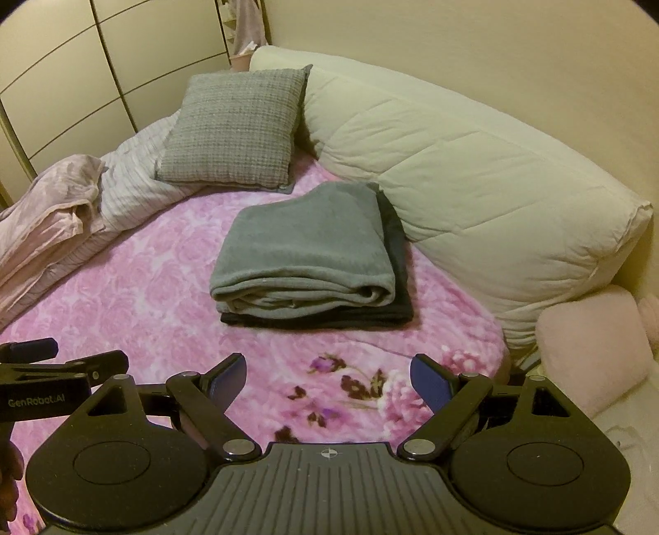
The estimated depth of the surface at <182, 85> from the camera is 154.3 cm.
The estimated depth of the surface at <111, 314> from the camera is 66.1 cm.
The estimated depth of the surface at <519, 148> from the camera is 38.8 cm.
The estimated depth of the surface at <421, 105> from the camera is 53.5 cm.
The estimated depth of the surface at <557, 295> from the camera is 35.7 cm.
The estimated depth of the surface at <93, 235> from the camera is 71.4 cm.
